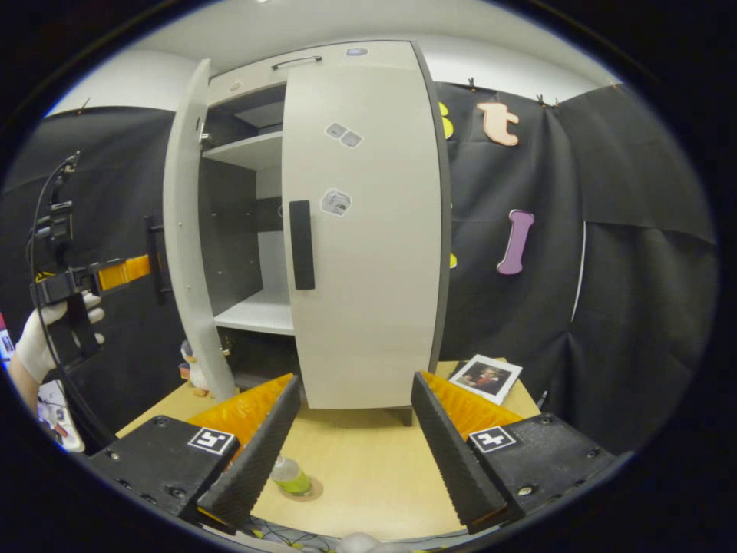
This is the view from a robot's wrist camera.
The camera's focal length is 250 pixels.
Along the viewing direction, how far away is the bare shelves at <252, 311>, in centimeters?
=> The depth is 56.3 cm.
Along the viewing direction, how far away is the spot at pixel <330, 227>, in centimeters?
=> The depth is 36.5 cm.
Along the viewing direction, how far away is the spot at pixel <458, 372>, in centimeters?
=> The depth is 63.9 cm.
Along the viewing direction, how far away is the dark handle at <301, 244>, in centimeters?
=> The depth is 34.9 cm.
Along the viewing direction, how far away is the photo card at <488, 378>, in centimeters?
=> The depth is 58.8 cm.
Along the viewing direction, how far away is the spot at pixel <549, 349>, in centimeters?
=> The depth is 91.9 cm.
